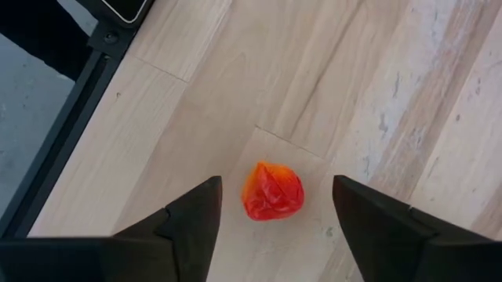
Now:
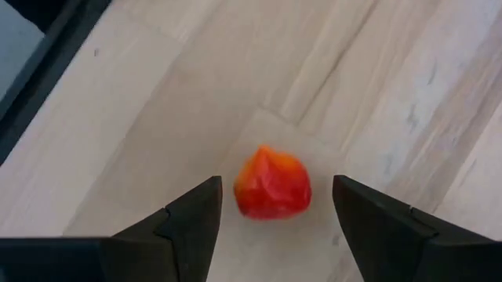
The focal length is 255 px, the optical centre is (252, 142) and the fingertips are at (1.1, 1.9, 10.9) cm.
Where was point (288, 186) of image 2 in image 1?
[283, 191]
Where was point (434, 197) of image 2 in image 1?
[408, 188]
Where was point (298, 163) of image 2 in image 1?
[291, 172]
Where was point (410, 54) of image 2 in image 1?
[376, 72]
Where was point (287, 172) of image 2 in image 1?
[282, 181]
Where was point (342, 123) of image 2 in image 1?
[325, 134]
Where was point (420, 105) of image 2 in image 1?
[388, 114]
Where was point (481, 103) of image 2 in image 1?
[438, 107]
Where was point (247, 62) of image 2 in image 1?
[242, 91]
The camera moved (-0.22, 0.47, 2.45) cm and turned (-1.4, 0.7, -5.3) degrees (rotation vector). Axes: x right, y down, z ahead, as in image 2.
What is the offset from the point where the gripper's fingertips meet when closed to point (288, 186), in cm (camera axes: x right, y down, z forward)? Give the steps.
Match in image 1: (283, 191)
Lens distortion: small
With the camera's turn undone = (283, 191) rotated by (1.4, -0.7, 5.3) degrees = (275, 187)
Shift in x = 275 − 288 = -13 px
Pixels from centre = 275 − 252 = 23 px
Depth = (focal length × move right − pixels from centre × move ahead) / shift = (255 × (-0.22) − 23 × 2.45) / (-13) = (-56.1 − 56.35) / (-13) = -112.45 / (-13) = 8.7 cm
Right of the camera = (x − centre x) × depth / focal length = (288 − 252) × 8.7 / 255 = 1.2 cm
Down from the camera = (y − centre y) × depth / focal length = (186 − 142) × 8.7 / 255 = 1.5 cm
Offset = (right, down, depth) − fingertips = (1.2, 1.5, 8.7) − (1.1, 1.9, 10.9) = (0.1, -0.4, -2.2) cm
Would closing now pinch that exact spot? maybe
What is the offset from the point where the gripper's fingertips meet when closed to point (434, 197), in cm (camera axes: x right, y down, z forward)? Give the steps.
Match in image 1: (408, 188)
Lens distortion: small
With the camera's turn undone = (408, 188) rotated by (1.4, -0.7, 5.3) degrees = (398, 195)
Shift in x = 398 − 434 = -36 px
Pixels from centre = 398 − 252 = 146 px
Depth = (focal length × move right − pixels from centre × move ahead) / shift = (255 × (-0.22) − 146 × 2.45) / (-36) = (-56.1 − 357.7) / (-36) = -413.8 / (-36) = 11.5 cm
Right of the camera ≈ 8.4 cm
Down from the camera ≈ 2.5 cm
Offset = (right, down, depth) − fingertips = (8.4, 2.5, 11.5) − (1.1, 1.9, 10.9) = (7.3, 0.6, 0.6) cm
Would closing now pinch that exact spot? no
